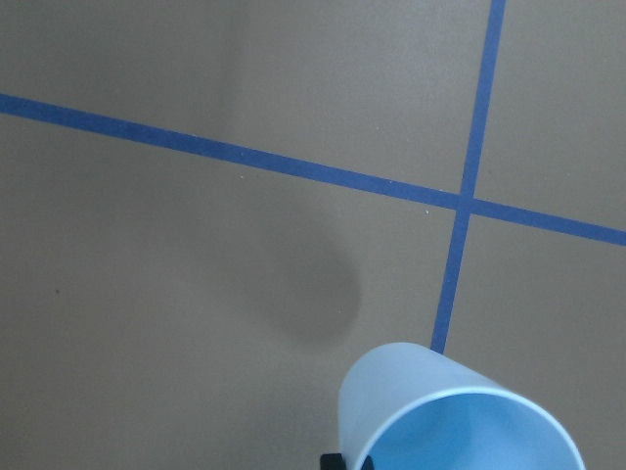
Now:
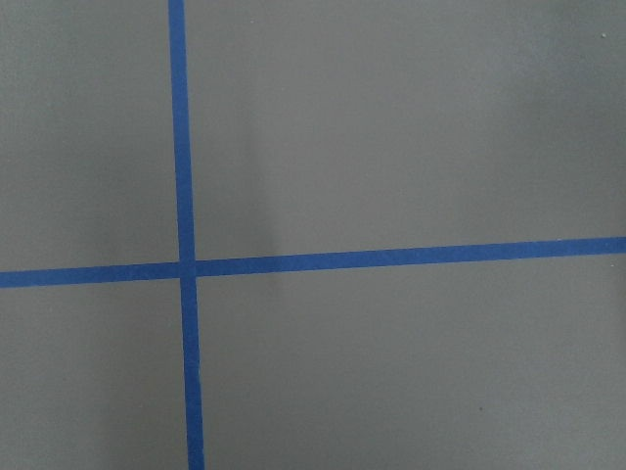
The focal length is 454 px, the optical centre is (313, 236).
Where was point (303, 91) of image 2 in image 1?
out of view
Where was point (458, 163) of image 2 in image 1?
[107, 21]
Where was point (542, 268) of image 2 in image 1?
[170, 161]
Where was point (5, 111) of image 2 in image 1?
out of view
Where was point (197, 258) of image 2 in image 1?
out of view
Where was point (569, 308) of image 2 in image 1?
[188, 211]
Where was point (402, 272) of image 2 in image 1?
[8, 123]
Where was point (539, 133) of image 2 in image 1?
[206, 18]
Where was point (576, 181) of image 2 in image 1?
[232, 81]
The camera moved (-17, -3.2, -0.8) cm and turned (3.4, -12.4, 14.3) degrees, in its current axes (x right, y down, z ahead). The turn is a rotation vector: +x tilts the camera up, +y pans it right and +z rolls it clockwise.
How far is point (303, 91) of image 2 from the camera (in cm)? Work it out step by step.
Match in image 1: out of view, so can't triangulate
Estimated depth ≈ 28.6 cm
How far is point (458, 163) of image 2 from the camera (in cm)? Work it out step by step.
Match in image 1: (107, 21)
Lens distortion: small
With the camera's turn undone = (107, 21) rotated by (-3.4, 12.4, -14.3) degrees = (181, 108)
Shift in x = 181 - 458 = -277 px
Pixels from centre = 181 - 313 = -132 px
Depth = (focal length * move right - pixels from centre * move ahead) / shift = (454 * (-17) - (-132) * (-0.8)) / (-277) = (-7718 - 105.6) / (-277) = -7823.6 / (-277) = 28.2 cm
